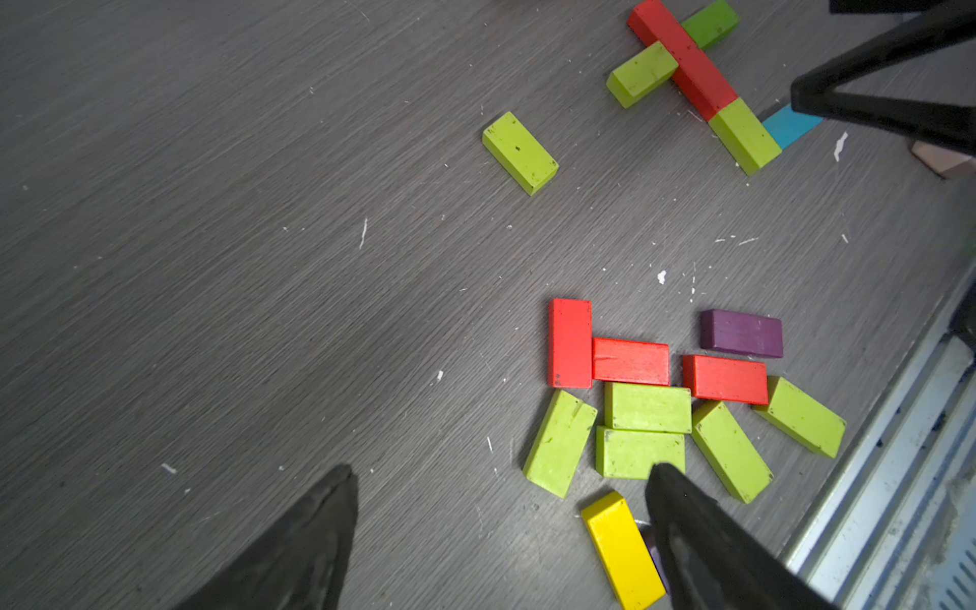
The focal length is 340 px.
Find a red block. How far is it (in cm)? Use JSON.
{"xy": [625, 361], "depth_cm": 24.6}
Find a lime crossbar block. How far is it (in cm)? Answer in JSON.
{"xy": [571, 416], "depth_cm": 23.4}
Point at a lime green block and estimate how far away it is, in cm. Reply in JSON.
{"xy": [737, 462], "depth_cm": 24.0}
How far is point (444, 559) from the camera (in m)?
0.222
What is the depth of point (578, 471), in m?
0.241
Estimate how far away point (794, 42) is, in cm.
34.9
